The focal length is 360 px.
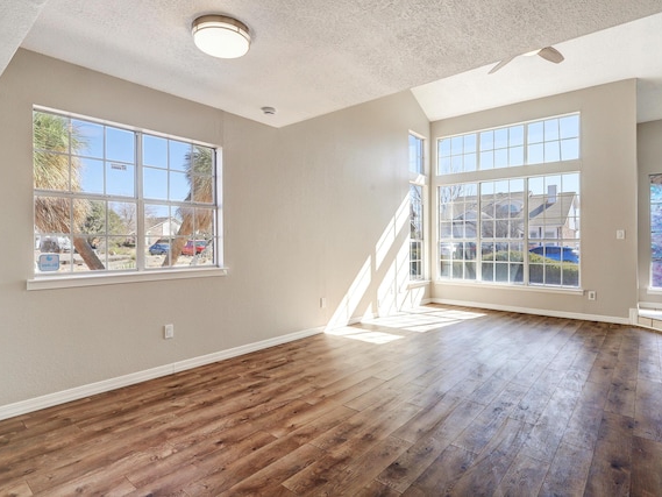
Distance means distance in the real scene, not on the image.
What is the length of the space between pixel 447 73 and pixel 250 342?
3274 mm

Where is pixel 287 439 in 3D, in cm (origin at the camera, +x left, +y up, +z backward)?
(27, -120, -225)

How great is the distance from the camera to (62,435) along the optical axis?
7.45ft

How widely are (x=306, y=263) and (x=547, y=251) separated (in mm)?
4270

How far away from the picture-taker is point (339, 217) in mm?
5253

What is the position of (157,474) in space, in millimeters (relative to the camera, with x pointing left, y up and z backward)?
(924, -1202, -1894)

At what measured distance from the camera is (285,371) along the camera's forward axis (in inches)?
135

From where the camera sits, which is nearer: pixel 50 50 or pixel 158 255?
pixel 50 50

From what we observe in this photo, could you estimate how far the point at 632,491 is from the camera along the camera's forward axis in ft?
5.89

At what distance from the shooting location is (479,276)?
22.7ft

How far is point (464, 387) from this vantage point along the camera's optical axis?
122 inches

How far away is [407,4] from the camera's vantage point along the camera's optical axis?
1.93 meters

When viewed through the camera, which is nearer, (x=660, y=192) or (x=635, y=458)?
(x=635, y=458)

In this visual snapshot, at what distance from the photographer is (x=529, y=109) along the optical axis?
6.30 metres

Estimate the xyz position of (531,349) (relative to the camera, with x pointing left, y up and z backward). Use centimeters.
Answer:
(-231, -117, -418)

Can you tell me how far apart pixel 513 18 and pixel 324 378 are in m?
2.98

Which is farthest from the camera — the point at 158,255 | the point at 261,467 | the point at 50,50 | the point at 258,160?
the point at 258,160

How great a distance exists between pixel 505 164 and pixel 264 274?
195 inches

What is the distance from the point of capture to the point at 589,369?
355cm

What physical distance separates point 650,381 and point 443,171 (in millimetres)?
4989

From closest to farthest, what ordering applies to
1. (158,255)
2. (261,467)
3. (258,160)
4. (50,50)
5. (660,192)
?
1. (261,467)
2. (50,50)
3. (158,255)
4. (258,160)
5. (660,192)

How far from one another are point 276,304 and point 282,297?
4.8 inches

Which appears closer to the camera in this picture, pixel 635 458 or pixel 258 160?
pixel 635 458
